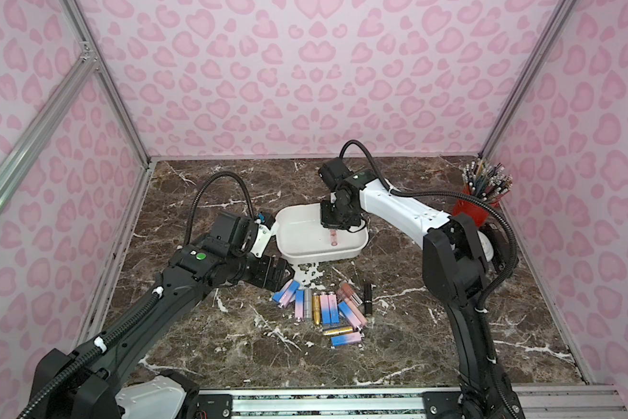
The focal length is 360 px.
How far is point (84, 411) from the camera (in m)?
0.391
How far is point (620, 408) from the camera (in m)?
0.768
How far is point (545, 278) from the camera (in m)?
0.992
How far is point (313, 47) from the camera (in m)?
0.985
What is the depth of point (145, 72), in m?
1.030
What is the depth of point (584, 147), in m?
0.867
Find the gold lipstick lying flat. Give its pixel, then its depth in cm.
(342, 329), 85.3 cm
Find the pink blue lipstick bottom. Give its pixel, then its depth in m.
(353, 338), 0.840 m
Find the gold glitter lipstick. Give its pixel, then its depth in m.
(316, 296), 0.909 m
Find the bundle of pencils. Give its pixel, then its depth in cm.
(489, 183), 92.3 cm
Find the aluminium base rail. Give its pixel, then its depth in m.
(380, 417), 0.749 m
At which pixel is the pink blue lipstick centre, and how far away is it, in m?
(329, 313), 0.876 m
